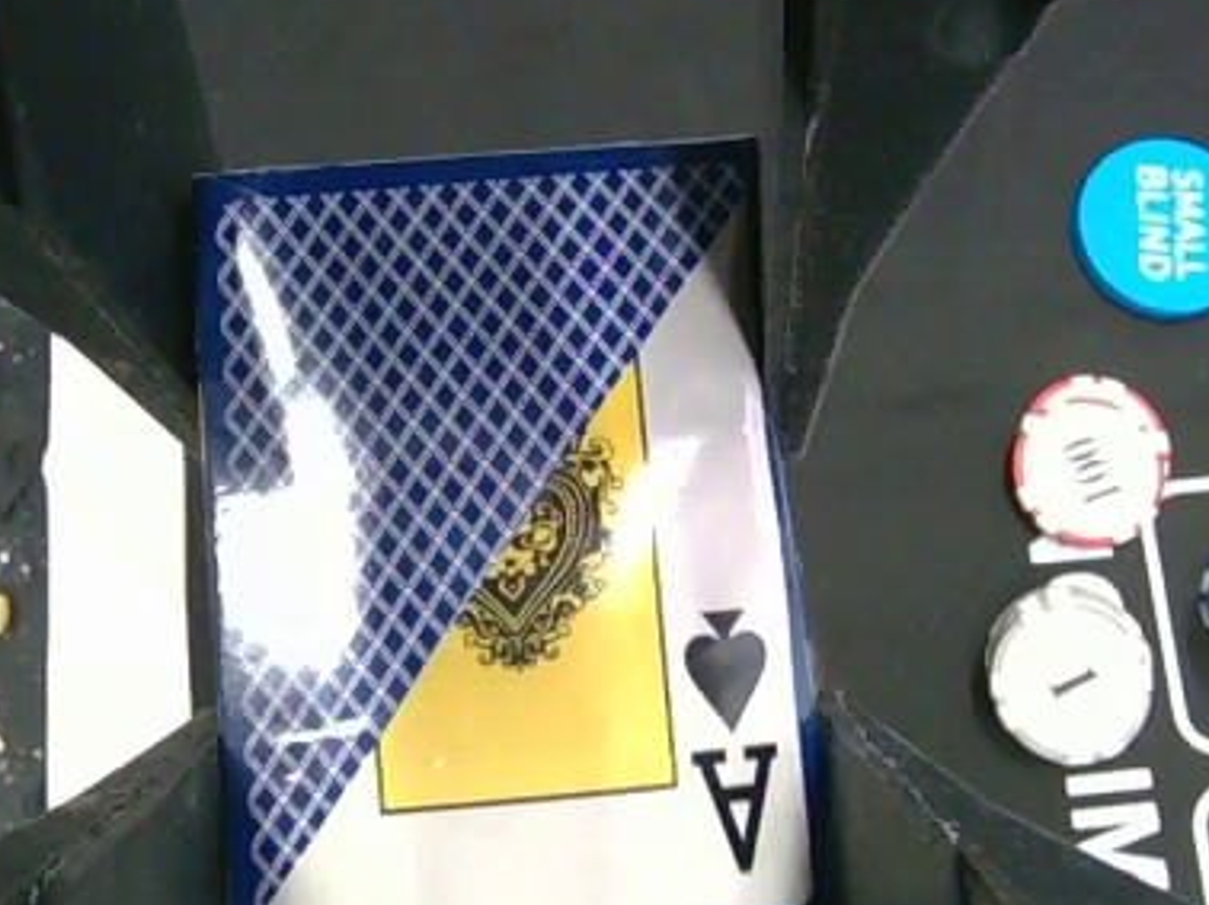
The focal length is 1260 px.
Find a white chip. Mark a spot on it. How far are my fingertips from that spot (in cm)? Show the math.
Where the fingertips would meet: at (533, 736), depth ~ 14.9 cm
White chip: at (1092, 465), depth ~ 32.3 cm
Forward = object depth - fingertip depth = 32.3 - 14.9 = 17.4 cm
Right of the fingertips ~ 13.7 cm
Down from the fingertips ~ -4.7 cm
Distance = sqrt(forward**2 + right**2 + down**2) = sqrt(17.4**2 + 13.7**2 + (-4.7)**2) = 22.6 cm
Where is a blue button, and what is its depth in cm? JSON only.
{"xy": [1169, 228], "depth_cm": 33.8}
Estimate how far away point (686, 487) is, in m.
0.138
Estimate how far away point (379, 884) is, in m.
0.132
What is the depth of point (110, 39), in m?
0.126
